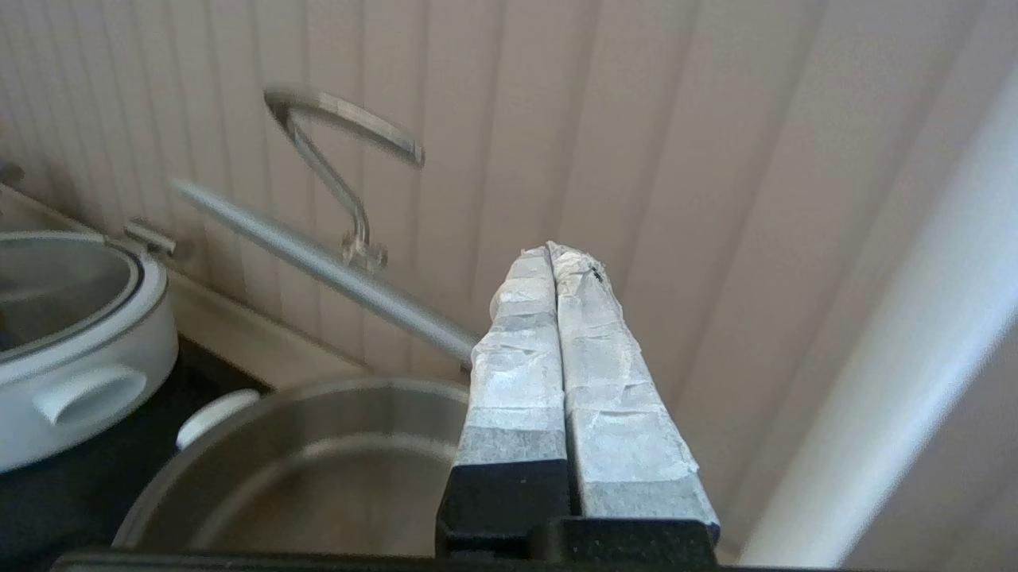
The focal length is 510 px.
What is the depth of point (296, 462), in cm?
49.8
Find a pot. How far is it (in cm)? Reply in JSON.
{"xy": [111, 283], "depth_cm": 61.2}
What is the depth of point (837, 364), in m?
0.37
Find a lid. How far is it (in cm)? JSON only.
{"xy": [68, 276], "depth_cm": 64.2}
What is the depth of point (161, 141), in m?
0.70
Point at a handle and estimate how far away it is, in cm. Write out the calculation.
Pixel: (97, 394)
Opposite edges: (85, 372), (97, 422)
Apparent size = sqrt((97 - 85)^2 + (422 - 372)^2) = 51 px
True size ≈ 5.1 cm
Depth = focal length * true size / apparent size = 510 * 5.1 / 51 = 51.0 cm
